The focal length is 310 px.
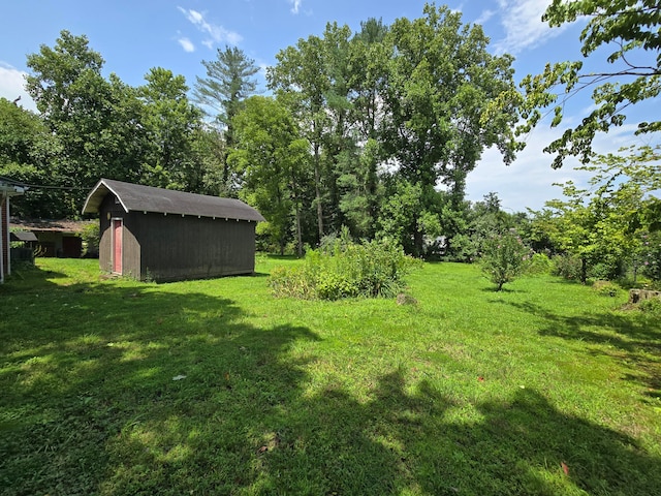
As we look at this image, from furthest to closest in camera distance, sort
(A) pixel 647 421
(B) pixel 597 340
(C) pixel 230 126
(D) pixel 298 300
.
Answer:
(C) pixel 230 126, (D) pixel 298 300, (B) pixel 597 340, (A) pixel 647 421

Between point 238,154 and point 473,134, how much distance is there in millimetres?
18456

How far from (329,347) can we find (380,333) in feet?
3.72

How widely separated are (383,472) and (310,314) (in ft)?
13.9

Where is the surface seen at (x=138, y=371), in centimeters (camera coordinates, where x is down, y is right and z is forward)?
(143, -222, 357)

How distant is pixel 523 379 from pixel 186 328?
5067 mm

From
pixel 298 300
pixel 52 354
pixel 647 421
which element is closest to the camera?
pixel 647 421

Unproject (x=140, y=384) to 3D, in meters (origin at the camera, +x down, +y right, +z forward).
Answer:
(1.45, -2.00, 3.26)

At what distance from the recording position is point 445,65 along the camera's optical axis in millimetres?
23172

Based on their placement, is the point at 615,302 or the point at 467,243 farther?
the point at 467,243

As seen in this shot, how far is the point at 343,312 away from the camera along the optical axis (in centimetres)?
652

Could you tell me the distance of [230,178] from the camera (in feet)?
98.7

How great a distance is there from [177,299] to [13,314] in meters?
2.85

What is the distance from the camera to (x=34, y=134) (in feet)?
69.4

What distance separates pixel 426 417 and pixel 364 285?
546cm

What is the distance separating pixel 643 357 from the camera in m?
4.70

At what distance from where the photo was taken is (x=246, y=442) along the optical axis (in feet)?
7.99

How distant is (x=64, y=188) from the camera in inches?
779

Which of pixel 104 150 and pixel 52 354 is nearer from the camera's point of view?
pixel 52 354

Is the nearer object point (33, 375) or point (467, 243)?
point (33, 375)

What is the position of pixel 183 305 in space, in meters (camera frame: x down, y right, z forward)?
(1.31, -3.36, 7.04)

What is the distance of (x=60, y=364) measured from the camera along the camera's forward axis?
147 inches

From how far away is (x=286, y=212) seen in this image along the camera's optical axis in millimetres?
24812
